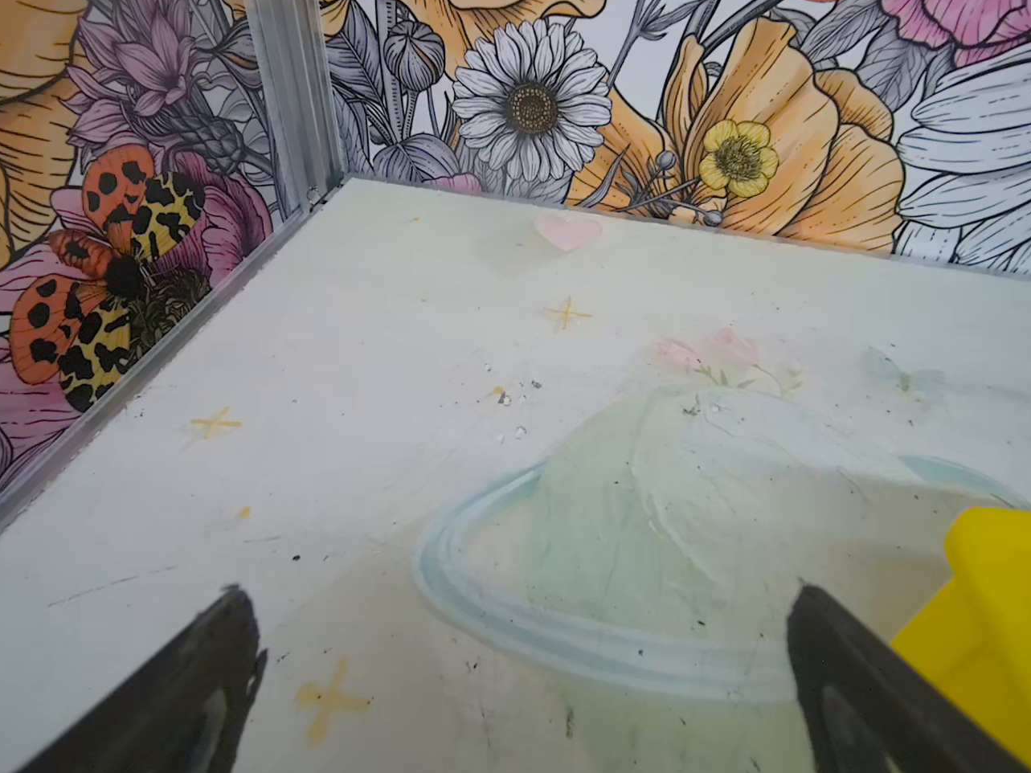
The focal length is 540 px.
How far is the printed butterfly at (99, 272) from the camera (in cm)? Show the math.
Physical span ≈ 6.2 cm
Edge pixels: (51, 249), (149, 297)
Span in the image = √((149 - 51)² + (297 - 249)²) = 109 px
Depth = focal length · physical span / span in the image = 540 · 6.2 / 109 = 30.7 cm
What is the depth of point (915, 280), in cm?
38.2
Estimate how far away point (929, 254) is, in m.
0.437
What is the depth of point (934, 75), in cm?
36.8
